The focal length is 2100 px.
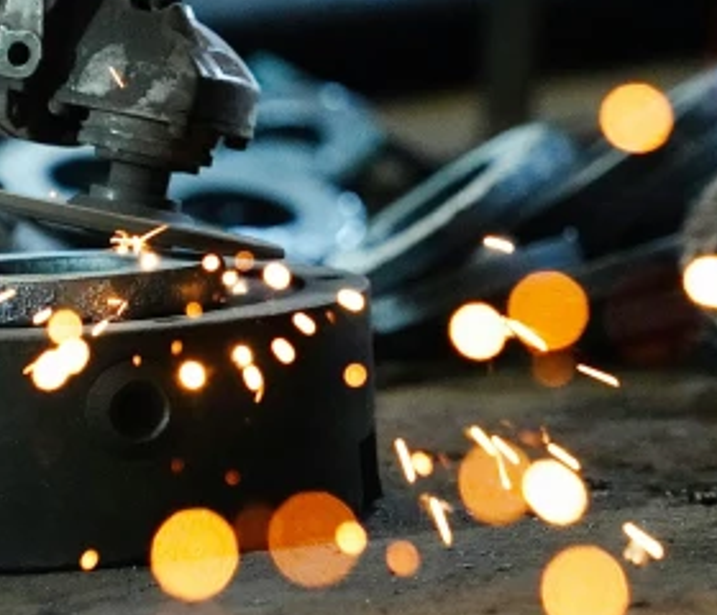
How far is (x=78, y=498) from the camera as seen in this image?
6.92 ft

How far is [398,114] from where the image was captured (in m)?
7.18

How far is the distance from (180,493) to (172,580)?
0.10 meters

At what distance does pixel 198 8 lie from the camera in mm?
6687

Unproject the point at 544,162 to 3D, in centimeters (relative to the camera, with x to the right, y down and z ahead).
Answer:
(30, -23, 340)

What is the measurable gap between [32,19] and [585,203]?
4.67 ft

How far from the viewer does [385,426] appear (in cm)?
291

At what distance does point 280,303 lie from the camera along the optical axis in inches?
87.6

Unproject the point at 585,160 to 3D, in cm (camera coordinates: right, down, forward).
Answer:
(39, -25, 363)

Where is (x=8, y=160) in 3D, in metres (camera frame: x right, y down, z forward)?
(-0.59, -0.25, 3.56)

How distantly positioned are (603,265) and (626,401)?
0.97ft

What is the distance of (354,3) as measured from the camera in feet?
23.0

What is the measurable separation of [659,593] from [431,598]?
21cm

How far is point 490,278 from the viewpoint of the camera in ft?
10.6

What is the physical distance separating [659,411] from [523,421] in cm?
20

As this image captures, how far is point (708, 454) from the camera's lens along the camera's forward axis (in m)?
2.62

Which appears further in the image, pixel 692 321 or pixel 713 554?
pixel 692 321

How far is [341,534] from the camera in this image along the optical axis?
223cm

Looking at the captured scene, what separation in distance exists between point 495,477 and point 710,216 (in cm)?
73
